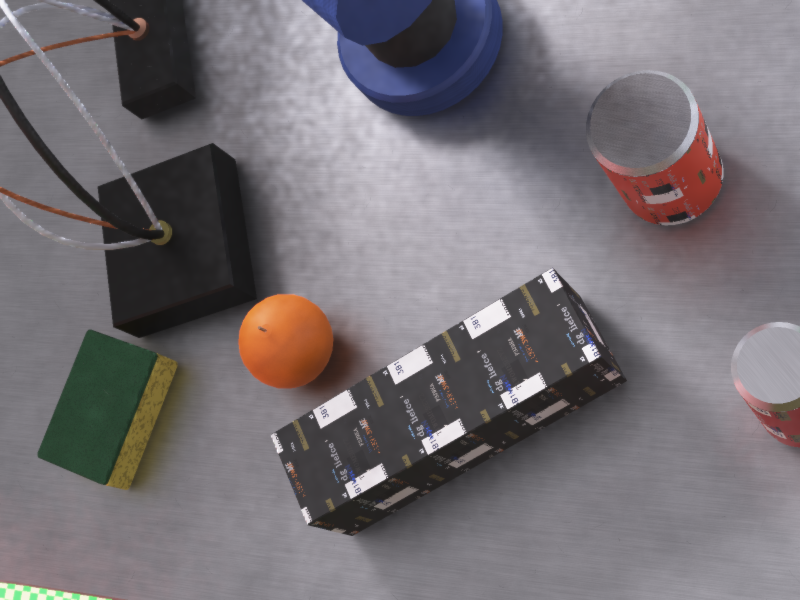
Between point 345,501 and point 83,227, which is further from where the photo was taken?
point 83,227

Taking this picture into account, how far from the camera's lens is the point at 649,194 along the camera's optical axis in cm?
86.8

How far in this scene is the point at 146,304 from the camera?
1.035 meters

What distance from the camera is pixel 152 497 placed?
1.035m

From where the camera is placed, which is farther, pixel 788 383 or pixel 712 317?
pixel 712 317

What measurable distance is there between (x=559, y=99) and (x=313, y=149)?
208mm

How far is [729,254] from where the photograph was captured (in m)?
0.909

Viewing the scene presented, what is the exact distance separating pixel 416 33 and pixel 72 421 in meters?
0.410

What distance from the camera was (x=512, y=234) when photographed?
0.976 metres

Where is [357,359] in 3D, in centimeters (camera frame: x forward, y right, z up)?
(99.8, -3.3, -4.6)

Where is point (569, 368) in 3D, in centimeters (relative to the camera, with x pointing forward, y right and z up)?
(85.1, 11.1, -4.5)

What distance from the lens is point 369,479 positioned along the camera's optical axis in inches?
34.80

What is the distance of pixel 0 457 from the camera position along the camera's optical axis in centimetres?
110.2

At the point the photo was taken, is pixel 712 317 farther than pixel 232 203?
No

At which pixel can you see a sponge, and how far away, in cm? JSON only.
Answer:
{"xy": [107, 410], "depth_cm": 102.8}

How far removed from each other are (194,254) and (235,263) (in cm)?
3.4

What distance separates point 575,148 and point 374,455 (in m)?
0.280

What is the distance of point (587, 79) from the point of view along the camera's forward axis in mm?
986
